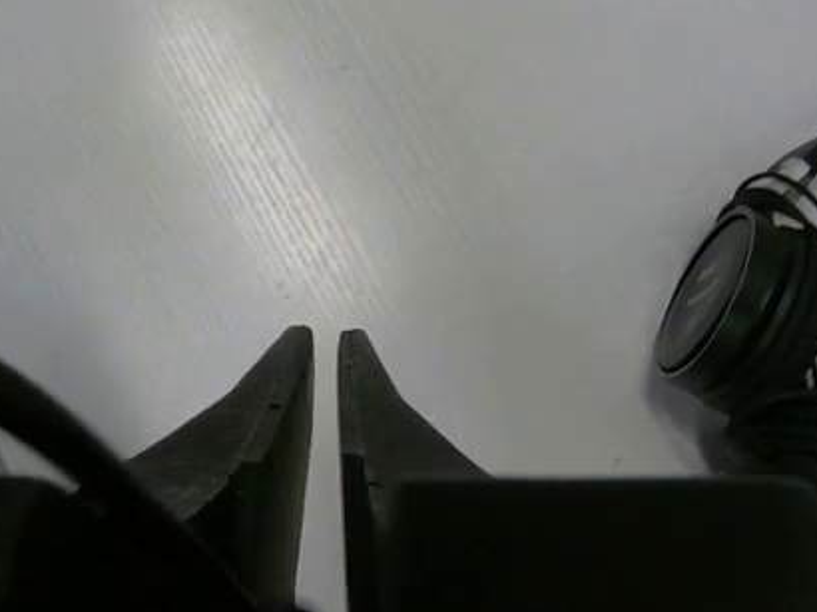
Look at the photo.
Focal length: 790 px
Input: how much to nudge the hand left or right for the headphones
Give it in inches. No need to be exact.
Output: Right: 5 inches.
